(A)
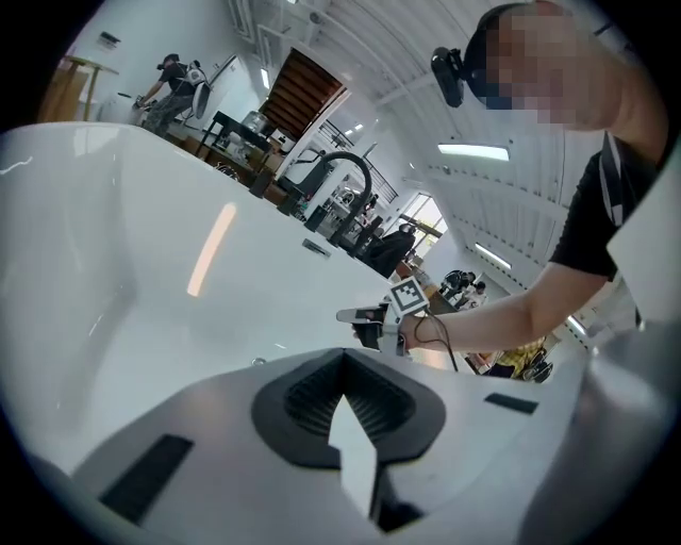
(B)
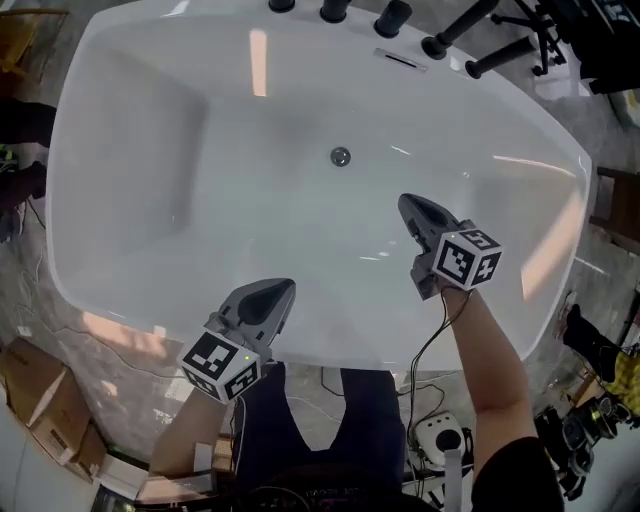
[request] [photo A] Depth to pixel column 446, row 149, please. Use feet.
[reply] Approximately 5.8 feet.
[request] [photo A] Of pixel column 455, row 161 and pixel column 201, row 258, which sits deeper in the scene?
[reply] Pixel column 455, row 161.
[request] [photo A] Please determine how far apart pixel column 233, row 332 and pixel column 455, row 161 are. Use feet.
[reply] Approximately 12.0 feet.
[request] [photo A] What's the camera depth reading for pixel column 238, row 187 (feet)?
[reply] Approximately 1.1 feet.
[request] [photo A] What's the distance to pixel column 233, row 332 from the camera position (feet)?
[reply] Approximately 1.6 feet.
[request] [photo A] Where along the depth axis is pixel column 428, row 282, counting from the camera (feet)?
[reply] Approximately 16.2 feet.
